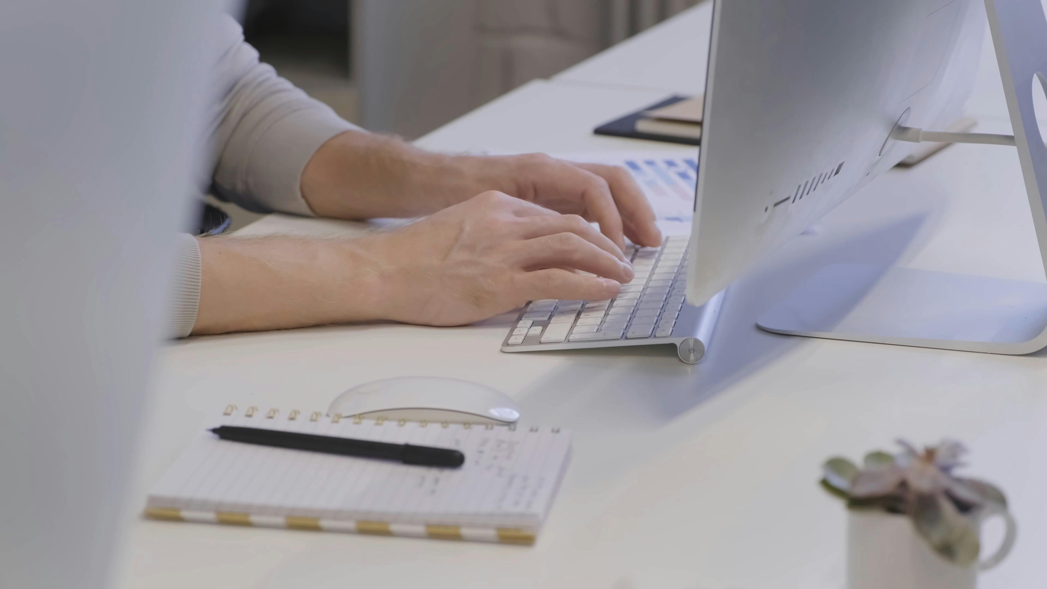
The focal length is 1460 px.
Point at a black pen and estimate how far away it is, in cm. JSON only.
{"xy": [345, 447], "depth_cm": 80.7}
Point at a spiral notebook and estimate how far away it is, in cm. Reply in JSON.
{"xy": [369, 484], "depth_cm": 78.2}
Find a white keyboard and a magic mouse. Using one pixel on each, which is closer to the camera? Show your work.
White keyboard: at (625, 311), depth ≈ 99.0 cm
Magic mouse: at (426, 401), depth ≈ 85.0 cm
Comparison: 85.0 < 99.0
Closer: magic mouse
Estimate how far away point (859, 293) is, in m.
1.039
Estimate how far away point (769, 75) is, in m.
0.791
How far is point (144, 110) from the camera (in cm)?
45.0
